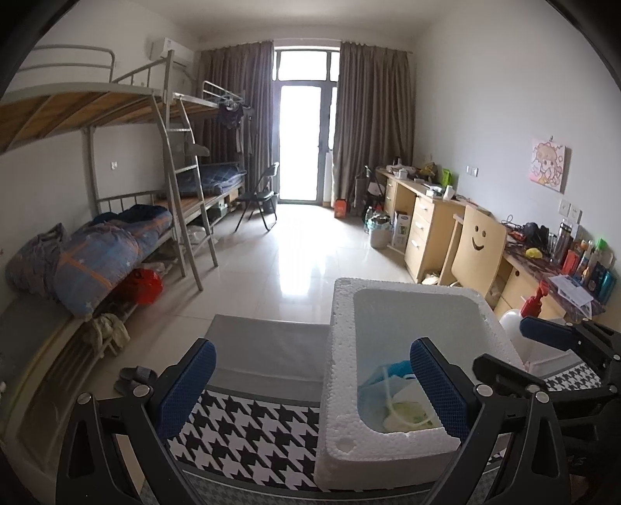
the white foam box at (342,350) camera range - 163 millimeters.
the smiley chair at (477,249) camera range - 974 millimeters.
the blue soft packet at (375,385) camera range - 194 millimeters.
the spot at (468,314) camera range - 220 millimeters.
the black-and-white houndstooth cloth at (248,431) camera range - 235 millimeters.
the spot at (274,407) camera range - 270 millimeters.
